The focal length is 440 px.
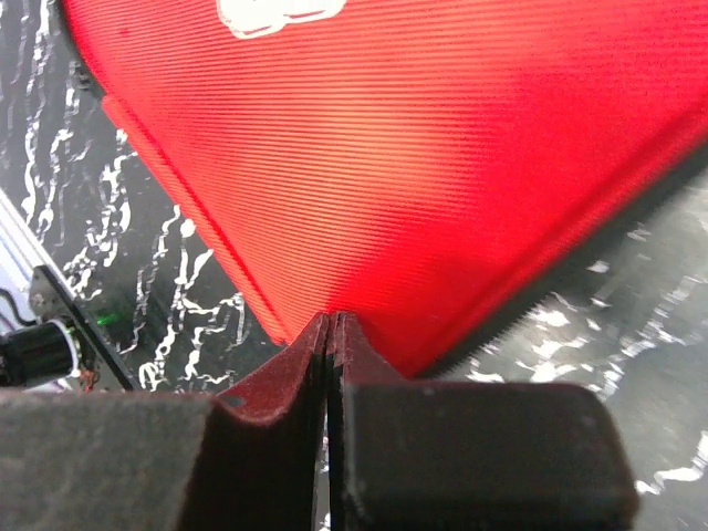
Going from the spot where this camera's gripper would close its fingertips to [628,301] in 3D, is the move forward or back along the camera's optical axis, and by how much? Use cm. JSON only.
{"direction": "forward", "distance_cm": 3.8}

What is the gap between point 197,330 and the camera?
358 mm

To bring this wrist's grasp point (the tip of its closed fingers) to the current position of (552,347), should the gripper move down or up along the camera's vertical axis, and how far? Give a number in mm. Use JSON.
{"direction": "down", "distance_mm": 21}

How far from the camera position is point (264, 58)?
13.9 cm

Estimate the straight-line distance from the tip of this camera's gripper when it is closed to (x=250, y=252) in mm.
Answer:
41

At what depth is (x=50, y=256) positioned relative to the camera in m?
0.481

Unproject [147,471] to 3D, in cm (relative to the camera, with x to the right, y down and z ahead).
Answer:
(-1.4, 1.4, 3.0)

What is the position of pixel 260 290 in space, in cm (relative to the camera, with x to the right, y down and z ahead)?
(-3.6, 0.8, 16.8)

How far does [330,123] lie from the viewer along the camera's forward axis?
0.133m

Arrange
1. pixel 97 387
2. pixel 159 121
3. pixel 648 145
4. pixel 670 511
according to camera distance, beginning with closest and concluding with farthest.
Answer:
1. pixel 648 145
2. pixel 159 121
3. pixel 670 511
4. pixel 97 387

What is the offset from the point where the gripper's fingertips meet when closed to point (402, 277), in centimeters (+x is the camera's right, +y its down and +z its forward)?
(2.3, -1.4, -1.5)

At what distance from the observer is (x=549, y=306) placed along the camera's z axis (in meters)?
0.206

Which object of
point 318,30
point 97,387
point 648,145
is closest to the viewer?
point 648,145

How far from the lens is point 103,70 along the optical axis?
0.188 meters

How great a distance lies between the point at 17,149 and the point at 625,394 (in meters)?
0.600

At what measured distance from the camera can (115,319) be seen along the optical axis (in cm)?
42.7

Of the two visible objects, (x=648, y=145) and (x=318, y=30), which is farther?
(x=318, y=30)

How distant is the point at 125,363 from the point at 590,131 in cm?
45.5

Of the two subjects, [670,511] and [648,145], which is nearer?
[648,145]

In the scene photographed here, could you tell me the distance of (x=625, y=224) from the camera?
7.20 inches

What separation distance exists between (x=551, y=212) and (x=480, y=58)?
0.143 feet

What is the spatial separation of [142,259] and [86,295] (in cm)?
12.2

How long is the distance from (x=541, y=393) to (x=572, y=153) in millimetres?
92

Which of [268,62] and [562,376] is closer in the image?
[268,62]

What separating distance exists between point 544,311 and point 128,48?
215 mm

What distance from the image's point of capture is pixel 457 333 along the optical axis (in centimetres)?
13.3

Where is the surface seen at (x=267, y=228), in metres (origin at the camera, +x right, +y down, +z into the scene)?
(-0.031, -0.015, 0.156)
